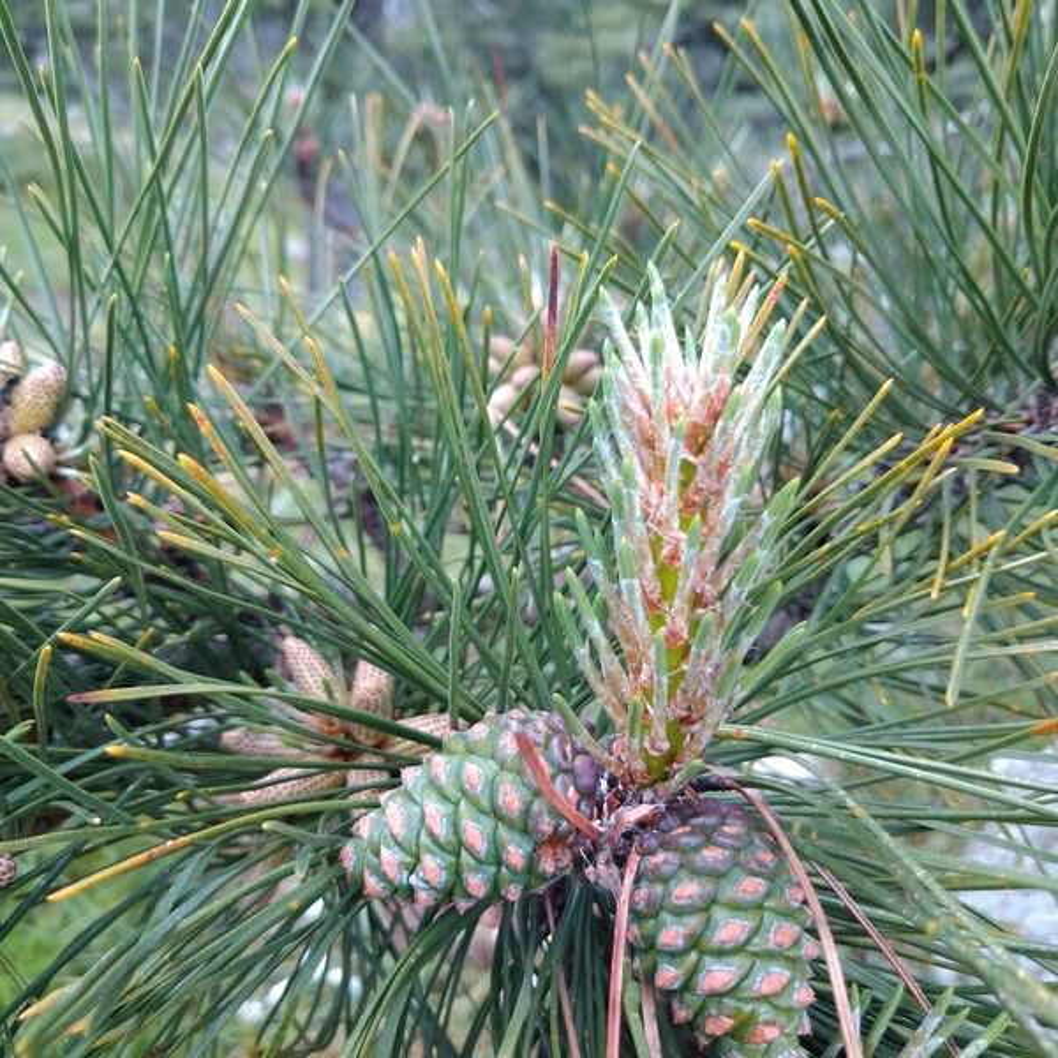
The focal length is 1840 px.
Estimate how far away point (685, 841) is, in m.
0.321
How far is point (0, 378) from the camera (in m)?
0.410
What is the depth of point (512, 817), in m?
0.320
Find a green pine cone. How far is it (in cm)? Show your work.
Position in the image: (475, 817)
Opposite edges: (355, 880), (586, 757)
Size in the image = √((586 - 355)² + (880 - 757)²) = 262 px
Real size ≈ 4.6 cm
Depth = focal length × real size / size in the image = 1840 × 4.6 / 262 = 32.3 cm
